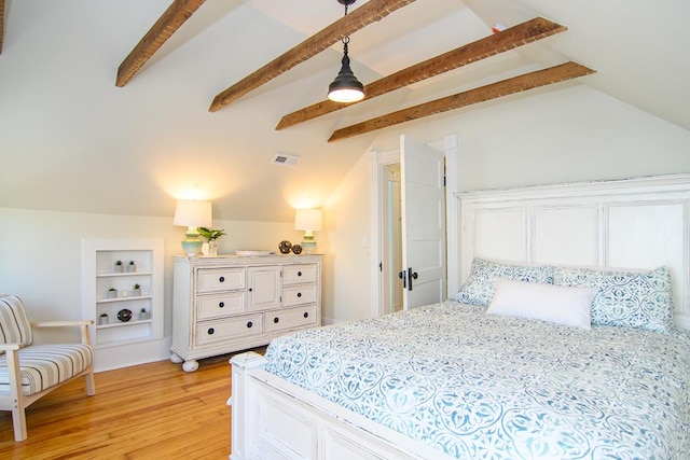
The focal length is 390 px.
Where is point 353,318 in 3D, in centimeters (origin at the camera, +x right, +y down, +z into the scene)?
(9, 101, 441)

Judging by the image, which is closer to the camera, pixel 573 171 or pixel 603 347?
pixel 603 347

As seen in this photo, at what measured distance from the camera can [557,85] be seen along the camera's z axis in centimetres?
292

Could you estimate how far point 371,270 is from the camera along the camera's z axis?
13.8 ft

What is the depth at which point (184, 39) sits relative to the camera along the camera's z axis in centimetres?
249

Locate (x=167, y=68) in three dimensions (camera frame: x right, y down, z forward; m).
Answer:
(-1.21, -1.10, 2.63)

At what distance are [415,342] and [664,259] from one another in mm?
1844

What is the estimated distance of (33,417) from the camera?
8.13 ft

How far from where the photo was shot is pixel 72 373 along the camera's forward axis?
2547 mm

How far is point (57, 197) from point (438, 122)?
10.9ft

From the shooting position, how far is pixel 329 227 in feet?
15.5

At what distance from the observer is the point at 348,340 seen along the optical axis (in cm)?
181

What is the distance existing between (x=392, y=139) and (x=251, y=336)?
2.48 metres

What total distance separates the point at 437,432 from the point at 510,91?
2.43 metres

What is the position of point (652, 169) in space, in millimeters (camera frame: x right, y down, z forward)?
(2026, -397, 2551)

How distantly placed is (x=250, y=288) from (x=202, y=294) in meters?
0.47

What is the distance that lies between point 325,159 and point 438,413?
331 centimetres

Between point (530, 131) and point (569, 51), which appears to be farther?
point (530, 131)

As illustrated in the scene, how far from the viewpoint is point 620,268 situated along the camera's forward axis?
2594mm

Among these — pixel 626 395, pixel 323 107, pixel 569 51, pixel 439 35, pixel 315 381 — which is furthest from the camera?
pixel 323 107

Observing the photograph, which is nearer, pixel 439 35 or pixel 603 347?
pixel 603 347

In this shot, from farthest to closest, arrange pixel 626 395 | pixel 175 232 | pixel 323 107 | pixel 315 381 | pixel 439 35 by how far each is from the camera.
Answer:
1. pixel 175 232
2. pixel 323 107
3. pixel 439 35
4. pixel 315 381
5. pixel 626 395

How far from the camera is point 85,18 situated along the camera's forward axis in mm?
2188
